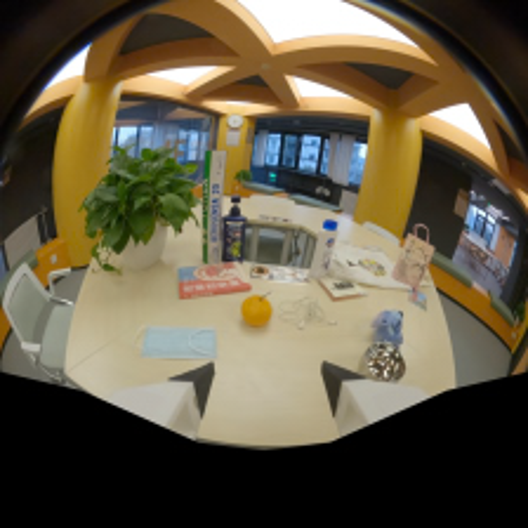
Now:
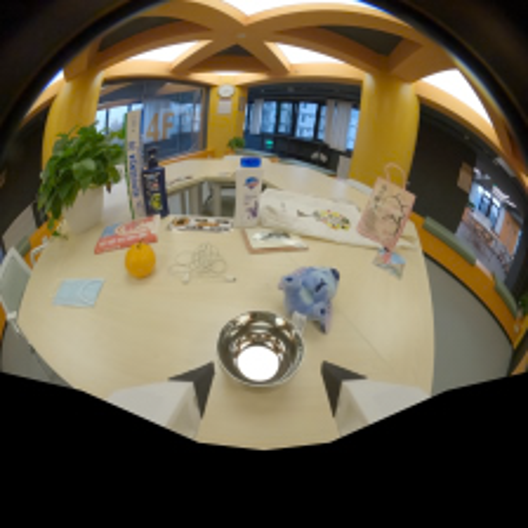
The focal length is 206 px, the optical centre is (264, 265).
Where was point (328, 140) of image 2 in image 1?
[331, 174]
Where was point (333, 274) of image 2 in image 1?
[400, 314]
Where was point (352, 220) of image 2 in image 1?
[386, 267]
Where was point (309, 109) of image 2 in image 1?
[313, 142]
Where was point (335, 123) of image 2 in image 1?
[338, 157]
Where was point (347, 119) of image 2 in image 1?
[349, 152]
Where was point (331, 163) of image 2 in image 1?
[333, 198]
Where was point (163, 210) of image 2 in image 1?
[241, 258]
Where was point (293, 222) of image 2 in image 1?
[354, 273]
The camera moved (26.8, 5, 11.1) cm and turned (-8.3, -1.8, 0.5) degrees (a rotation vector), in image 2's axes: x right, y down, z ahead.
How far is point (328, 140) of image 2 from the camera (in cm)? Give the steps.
Same point in image 1: (331, 174)
Lens distortion: too large to triangulate
Estimated depth ≈ 398.3 cm
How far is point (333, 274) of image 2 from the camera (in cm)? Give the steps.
Same point in image 1: (400, 314)
Lens distortion: too large to triangulate
Estimated depth ≈ 35.9 cm
